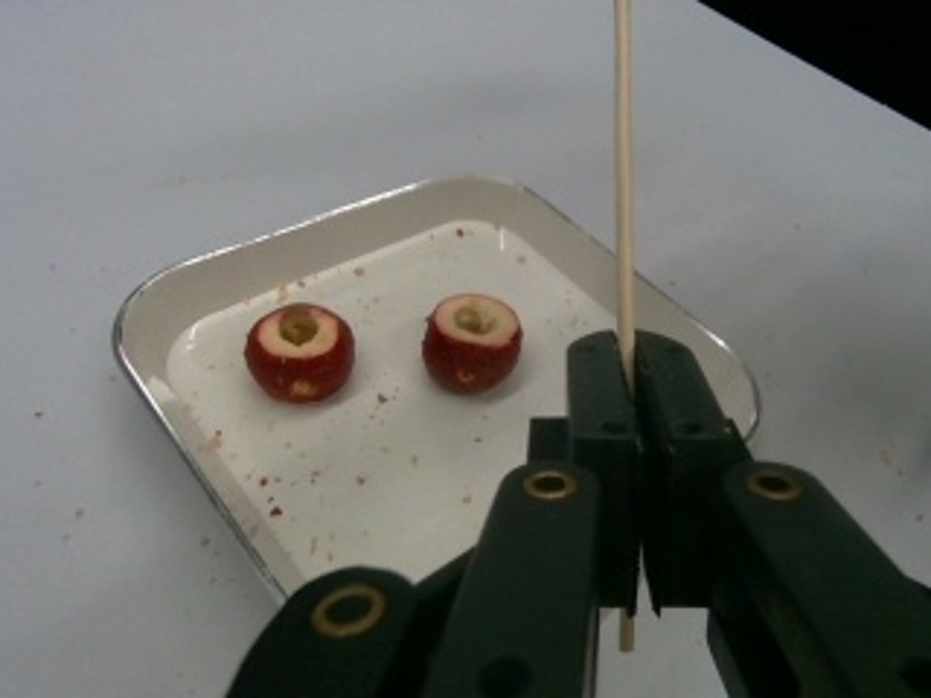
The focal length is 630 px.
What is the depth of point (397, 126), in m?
0.297
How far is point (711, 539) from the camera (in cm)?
6.5
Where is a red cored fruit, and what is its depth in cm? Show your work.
Location: (298, 341)
Edges: (299, 303), (299, 402)
Size in pixels = 402 − 303 = 99 px
Real size ≈ 2.9 cm
Depth = focal length × real size / size in pixels = 630 × 2.9 / 99 = 18.5 cm
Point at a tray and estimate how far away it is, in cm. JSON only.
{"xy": [350, 481], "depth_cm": 16.9}
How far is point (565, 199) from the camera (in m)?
0.285
